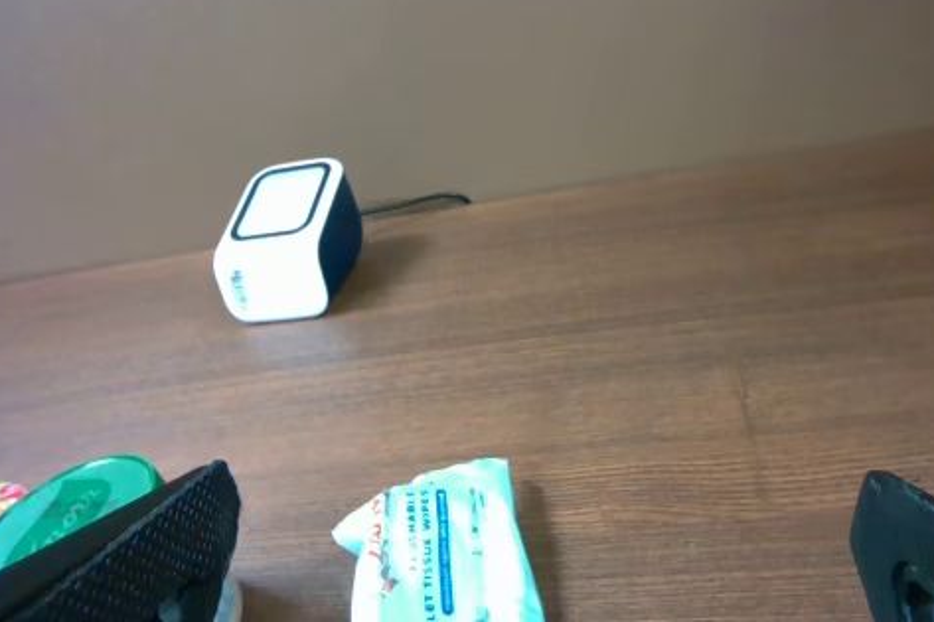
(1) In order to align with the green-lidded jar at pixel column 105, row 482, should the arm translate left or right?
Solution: The answer is left.
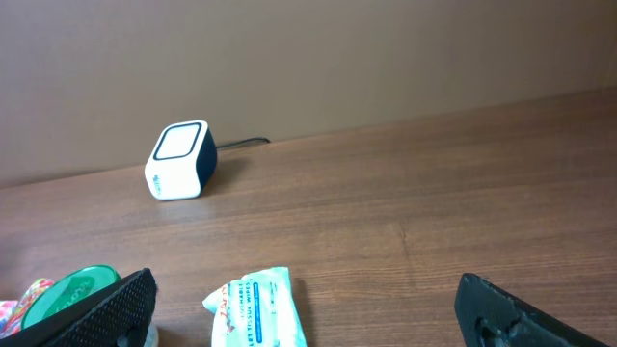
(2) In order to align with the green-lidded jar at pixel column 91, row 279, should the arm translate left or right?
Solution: The answer is left.
